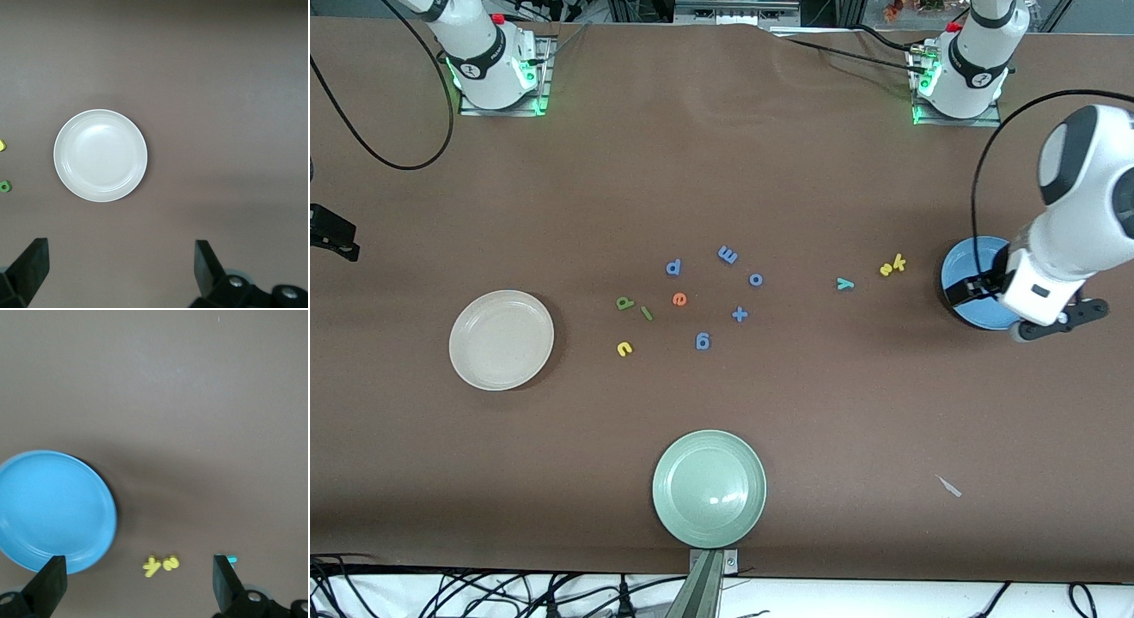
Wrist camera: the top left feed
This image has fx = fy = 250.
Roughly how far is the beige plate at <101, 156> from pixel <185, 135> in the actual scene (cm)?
Approx. 18.9 centimetres
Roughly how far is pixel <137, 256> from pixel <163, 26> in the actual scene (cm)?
Approx. 51.4 centimetres
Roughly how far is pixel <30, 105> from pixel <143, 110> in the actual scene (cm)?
Approx. 24.7 centimetres
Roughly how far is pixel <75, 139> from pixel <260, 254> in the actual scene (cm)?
Approx. 49.9 centimetres
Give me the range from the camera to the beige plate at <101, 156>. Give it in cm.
Approx. 54.0 centimetres
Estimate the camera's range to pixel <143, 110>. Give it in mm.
Approx. 537 millimetres
